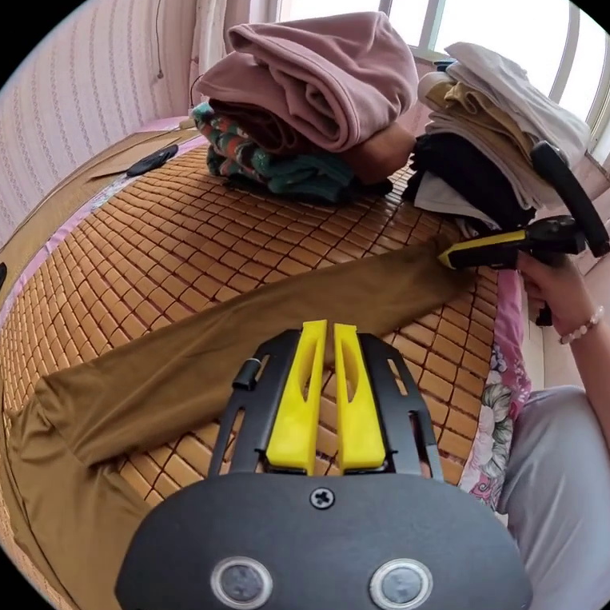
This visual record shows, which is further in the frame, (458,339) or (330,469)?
(458,339)

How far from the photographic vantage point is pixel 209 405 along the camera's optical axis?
173 millimetres

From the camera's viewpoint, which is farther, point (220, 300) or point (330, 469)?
point (220, 300)

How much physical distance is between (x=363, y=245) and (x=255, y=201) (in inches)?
7.35

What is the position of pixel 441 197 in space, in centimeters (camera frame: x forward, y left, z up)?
(29.4, -21.2, 17.6)

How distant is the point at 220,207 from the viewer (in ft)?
1.089

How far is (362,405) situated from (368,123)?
0.272 m

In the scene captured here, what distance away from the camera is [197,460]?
152mm

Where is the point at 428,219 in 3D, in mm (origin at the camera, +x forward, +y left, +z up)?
(319, -197, 144)

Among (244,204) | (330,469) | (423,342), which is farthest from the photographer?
(244,204)

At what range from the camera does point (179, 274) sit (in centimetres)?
25.7

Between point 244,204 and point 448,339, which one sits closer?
point 448,339

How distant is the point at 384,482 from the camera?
43 mm

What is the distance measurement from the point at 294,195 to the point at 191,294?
0.210 metres

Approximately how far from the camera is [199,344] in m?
0.205

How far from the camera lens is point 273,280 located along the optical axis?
0.811 ft

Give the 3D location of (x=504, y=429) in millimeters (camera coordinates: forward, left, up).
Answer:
(151, -206, -129)

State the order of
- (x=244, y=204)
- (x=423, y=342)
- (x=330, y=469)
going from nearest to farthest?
(x=330, y=469) → (x=423, y=342) → (x=244, y=204)

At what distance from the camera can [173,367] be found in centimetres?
19.2

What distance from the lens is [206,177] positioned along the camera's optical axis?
0.397 metres

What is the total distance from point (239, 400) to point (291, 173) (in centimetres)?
31.0

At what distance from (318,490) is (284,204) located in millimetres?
352

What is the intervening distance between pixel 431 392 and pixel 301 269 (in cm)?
18.8
